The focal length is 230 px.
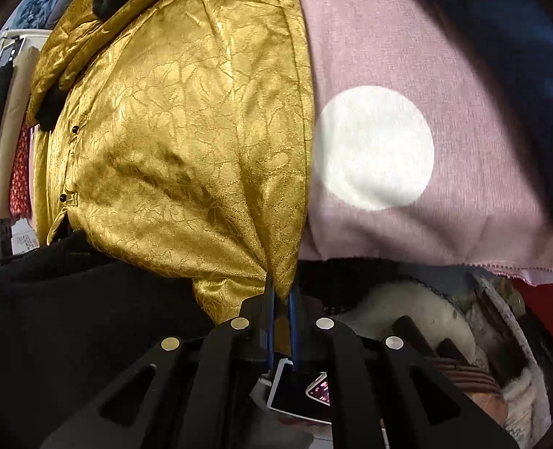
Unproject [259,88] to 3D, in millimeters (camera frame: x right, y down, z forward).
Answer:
(-8, -67, 97)

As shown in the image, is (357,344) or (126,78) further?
(126,78)

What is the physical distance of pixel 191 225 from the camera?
125 mm

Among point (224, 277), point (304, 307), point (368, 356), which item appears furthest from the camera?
point (224, 277)

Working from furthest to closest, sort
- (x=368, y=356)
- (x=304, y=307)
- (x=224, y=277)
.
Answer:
(x=224, y=277) > (x=304, y=307) > (x=368, y=356)

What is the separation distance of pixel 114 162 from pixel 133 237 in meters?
0.061

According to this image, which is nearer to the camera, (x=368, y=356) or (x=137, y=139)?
(x=368, y=356)

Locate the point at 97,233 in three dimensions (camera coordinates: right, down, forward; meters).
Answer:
(-0.141, 0.007, 0.137)

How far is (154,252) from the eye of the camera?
132 mm

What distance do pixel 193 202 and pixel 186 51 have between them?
10.4 centimetres

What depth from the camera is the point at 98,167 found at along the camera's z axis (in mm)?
139

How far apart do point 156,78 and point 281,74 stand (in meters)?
0.092

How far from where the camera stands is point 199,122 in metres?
0.111

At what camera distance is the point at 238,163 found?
0.352 ft

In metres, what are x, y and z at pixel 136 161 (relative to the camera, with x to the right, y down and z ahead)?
(-0.095, -0.043, 0.129)

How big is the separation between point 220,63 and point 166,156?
0.064m

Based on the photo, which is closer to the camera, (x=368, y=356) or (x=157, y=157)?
(x=368, y=356)

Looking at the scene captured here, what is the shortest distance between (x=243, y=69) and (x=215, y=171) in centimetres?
5.8

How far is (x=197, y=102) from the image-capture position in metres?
0.110

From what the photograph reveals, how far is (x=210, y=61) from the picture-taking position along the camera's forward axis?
10.4cm

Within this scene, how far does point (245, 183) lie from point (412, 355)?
0.327 feet

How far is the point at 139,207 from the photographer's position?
0.135 metres

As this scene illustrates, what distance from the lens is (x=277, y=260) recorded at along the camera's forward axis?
0.344 ft
